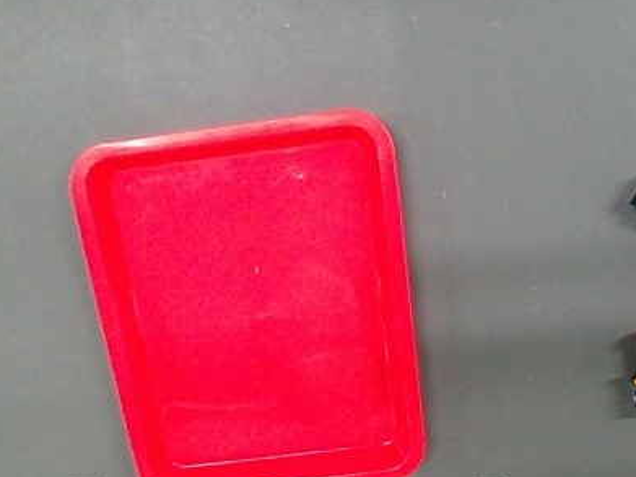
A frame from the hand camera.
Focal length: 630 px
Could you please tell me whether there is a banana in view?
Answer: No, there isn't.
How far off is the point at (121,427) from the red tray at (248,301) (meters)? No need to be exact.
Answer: 0.18
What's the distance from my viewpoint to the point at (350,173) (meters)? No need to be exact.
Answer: 0.54
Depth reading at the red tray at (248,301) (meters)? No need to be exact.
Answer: 0.56
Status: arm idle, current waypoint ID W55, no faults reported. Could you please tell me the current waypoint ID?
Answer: W55
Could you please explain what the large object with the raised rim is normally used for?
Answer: It is normally used for holding or carrying items.
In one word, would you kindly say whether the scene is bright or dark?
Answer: Bright
